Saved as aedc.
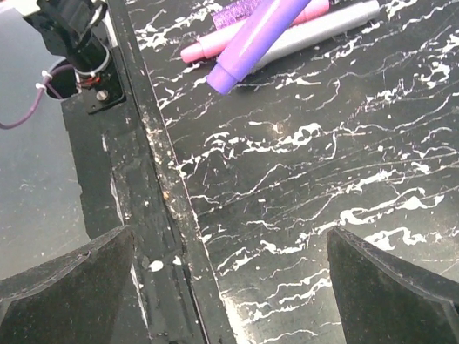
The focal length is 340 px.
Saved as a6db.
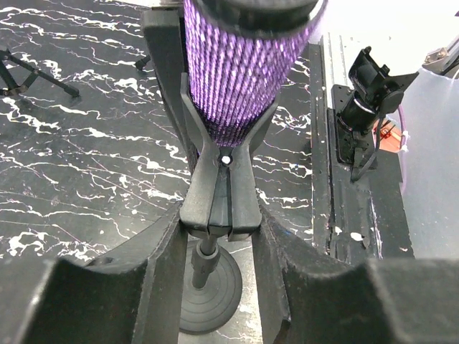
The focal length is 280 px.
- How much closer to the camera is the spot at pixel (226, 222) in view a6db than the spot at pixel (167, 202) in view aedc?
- 363 millimetres.
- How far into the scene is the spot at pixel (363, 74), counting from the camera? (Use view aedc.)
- 487 millimetres.
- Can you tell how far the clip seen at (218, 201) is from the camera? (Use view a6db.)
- 116 millimetres.
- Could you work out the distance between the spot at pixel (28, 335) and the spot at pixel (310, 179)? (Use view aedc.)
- 397 millimetres.
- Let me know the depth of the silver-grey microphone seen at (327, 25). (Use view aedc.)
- 501 millimetres.
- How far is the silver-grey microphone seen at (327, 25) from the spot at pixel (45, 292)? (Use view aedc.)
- 520 millimetres.
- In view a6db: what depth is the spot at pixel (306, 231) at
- 409 millimetres.
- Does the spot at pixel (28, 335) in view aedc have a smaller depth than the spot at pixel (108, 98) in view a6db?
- Yep.
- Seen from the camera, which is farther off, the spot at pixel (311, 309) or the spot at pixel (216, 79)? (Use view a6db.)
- The spot at pixel (216, 79).
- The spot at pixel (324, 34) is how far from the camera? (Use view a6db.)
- 688 millimetres.
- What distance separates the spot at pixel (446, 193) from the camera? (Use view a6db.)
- 481 millimetres.
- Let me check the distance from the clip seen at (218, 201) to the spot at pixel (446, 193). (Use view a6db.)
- 534 millimetres.
